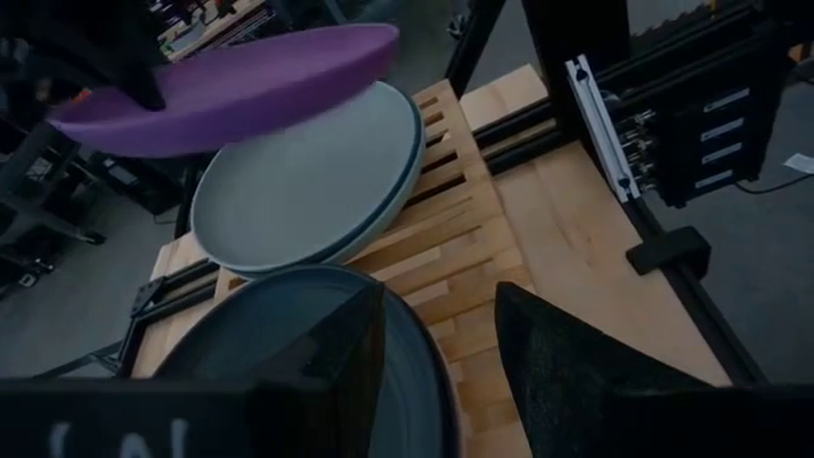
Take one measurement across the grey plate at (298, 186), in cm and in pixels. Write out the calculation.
Physical size ≈ 18.5 cm
Opposite edges: (196, 236), (421, 140)
Size in pixels = √((421 − 196)² + (236 − 140)²) = 245 px
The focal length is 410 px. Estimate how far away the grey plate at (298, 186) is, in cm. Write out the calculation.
Distance from the camera = focal length × physical size ÷ size in pixels = 410 × 18.5 ÷ 245 = 31.0 cm
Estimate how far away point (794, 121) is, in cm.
121.2
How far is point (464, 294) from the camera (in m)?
0.24
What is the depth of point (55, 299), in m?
2.92
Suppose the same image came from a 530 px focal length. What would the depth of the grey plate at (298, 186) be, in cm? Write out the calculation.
Distance from the camera = focal length × physical size ÷ size in pixels = 530 × 18.5 ÷ 245 = 40.0 cm
